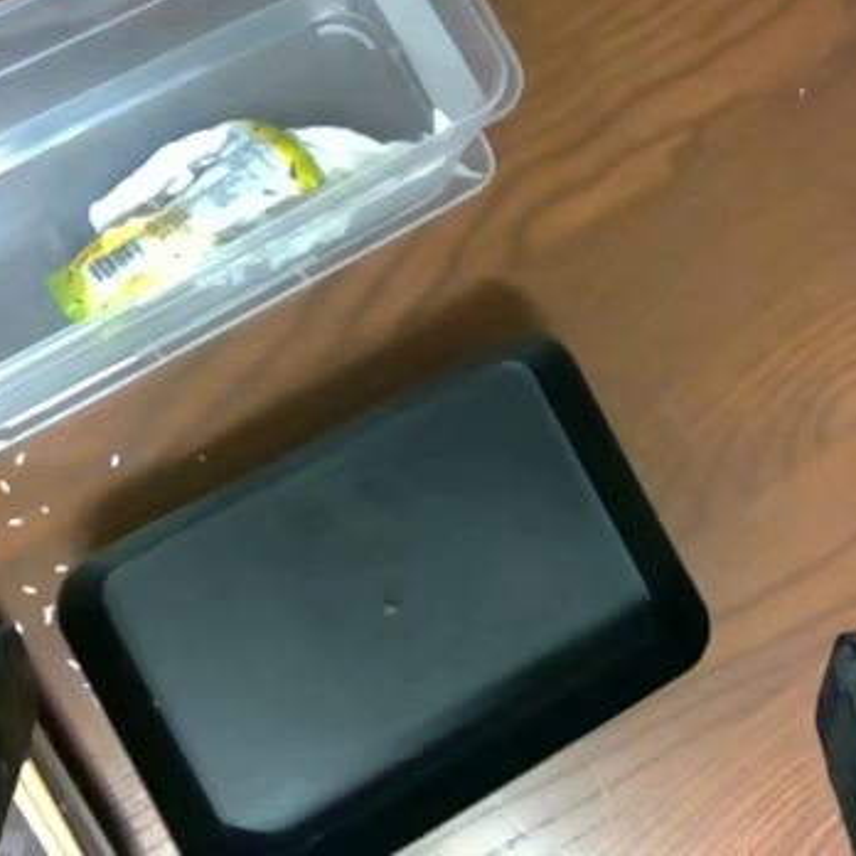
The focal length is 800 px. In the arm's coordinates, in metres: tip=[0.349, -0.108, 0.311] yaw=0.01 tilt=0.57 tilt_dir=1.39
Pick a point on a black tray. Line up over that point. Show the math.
Black tray: at (377, 626)
Going straight down, the gripper lands at: (344, 559)
Error right in the picture ≈ 0.018 m
Error up in the picture ≈ -0.034 m
Picture right, in the arm's axes = (cos(yaw), sin(yaw)) = (cos(0.01), sin(0.01)) = (1.000, 0.010)
Picture up, in the arm's axes = (-sin(yaw), cos(yaw)) = (-0.010, 1.000)
Move = error right * picture right + error up * picture up = 0.018 * (1.000, 0.010) + (-0.034) * (-0.010, 1.000) = (0.018, -0.034) m
Goal = tip + move = (0.349, -0.108) + (0.018, -0.034) = (0.367, -0.142) m
Length of the move = sqrt(0.018^2 + (-0.034)^2) = 0.038 m
Already lined up (within 0.02 m)? 0.038 >= 0.02, so no
